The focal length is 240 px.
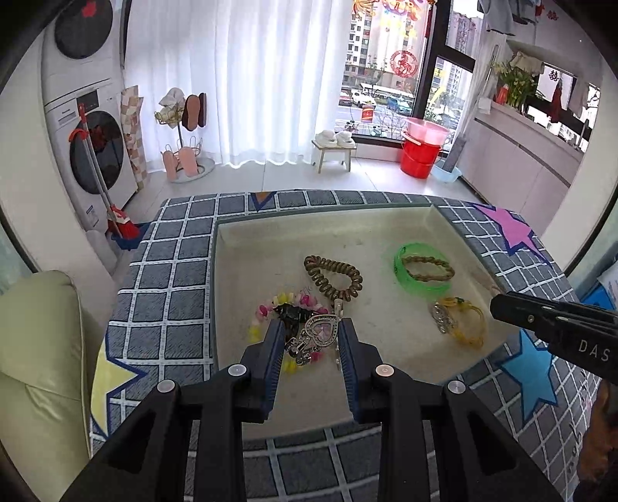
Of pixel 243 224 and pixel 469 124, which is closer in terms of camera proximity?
pixel 243 224

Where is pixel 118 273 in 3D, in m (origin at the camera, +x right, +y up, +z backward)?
(-0.923, -0.044, -0.864)

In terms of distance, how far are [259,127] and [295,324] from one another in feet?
5.410

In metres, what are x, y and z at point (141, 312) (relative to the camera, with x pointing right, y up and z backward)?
(-0.170, -0.048, -0.190)

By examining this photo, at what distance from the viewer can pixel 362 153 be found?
5.866 ft

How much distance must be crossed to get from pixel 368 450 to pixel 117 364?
0.735 feet

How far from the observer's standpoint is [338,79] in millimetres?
1238

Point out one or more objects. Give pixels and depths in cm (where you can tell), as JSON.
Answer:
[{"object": "table", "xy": [170, 270], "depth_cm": 22.9}, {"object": "beaded bracelet", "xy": [263, 310]}, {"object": "coiled brown hair tie", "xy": [332, 275]}, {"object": "shallow cream tray", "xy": [270, 232], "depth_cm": 26.0}, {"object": "silver heart pendant", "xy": [323, 331], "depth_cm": 12.8}]

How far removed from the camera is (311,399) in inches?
6.12

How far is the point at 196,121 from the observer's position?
1.182m

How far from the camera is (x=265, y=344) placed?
0.097 metres

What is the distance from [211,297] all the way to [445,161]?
2.167 metres

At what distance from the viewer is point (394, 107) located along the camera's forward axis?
155.2 centimetres

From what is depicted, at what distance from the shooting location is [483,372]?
0.563ft

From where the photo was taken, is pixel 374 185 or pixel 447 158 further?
pixel 447 158

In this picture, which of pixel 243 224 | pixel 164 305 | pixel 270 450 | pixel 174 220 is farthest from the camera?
pixel 174 220

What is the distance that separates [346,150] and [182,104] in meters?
1.156

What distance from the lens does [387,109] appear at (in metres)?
1.568
